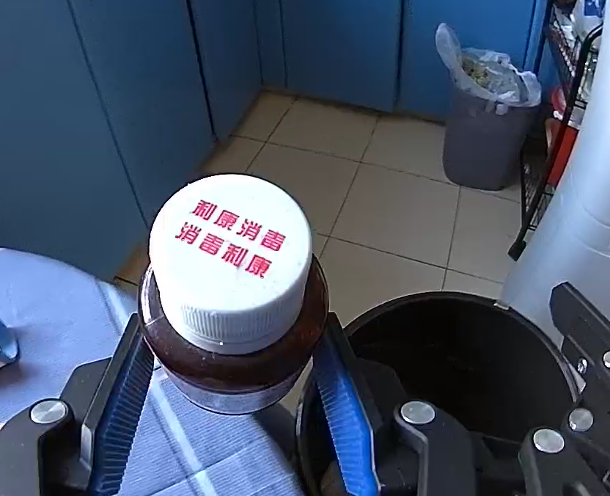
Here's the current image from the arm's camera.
Can you tell how far the brown bottle at (234, 328) is from the camera, in centimeters?
Answer:
7.8 centimeters.
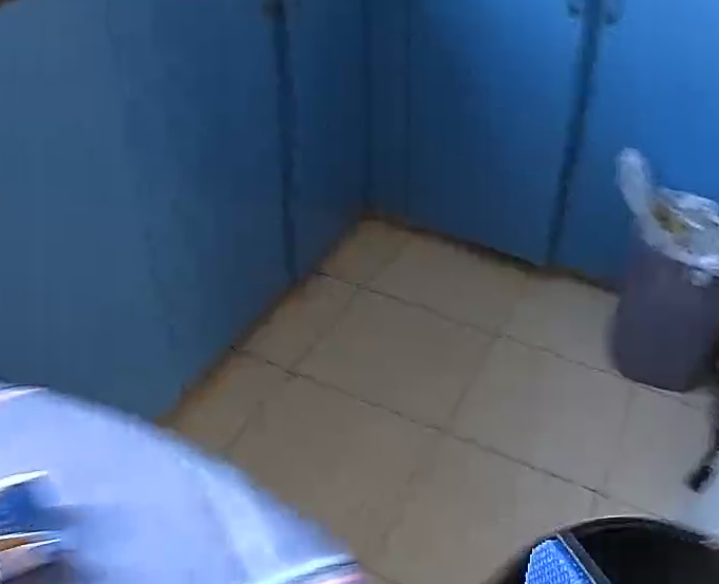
Can you tell how far pixel (595, 250) is from the camera, in centimeters?
Answer:
137.5 centimeters.
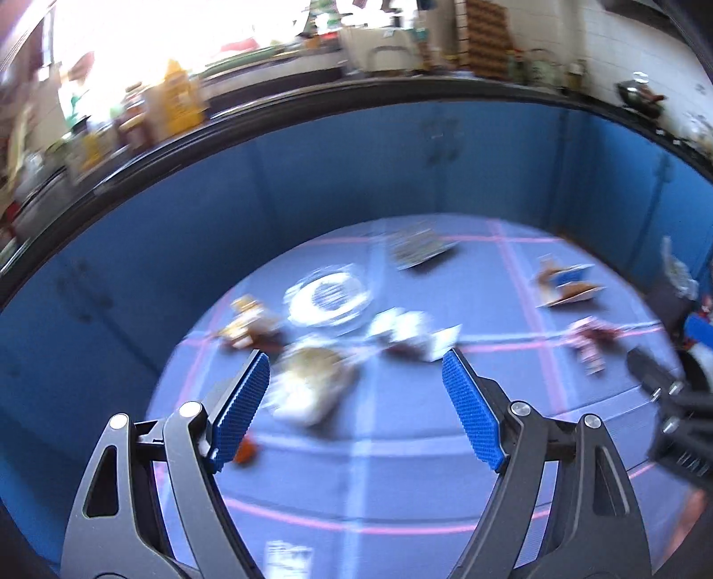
Can you tell how far the blue mat at (401, 428) is from the camera, in centimeters?
Answer:
18.1 centimeters.
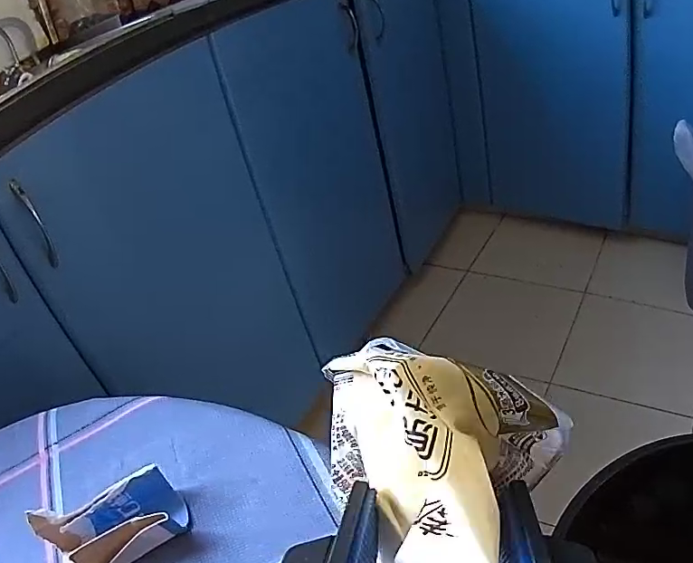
Can you tell how far the blue cabinets at (279, 169) is from the camera, in centimeters?
Answer:
89.9 centimeters.
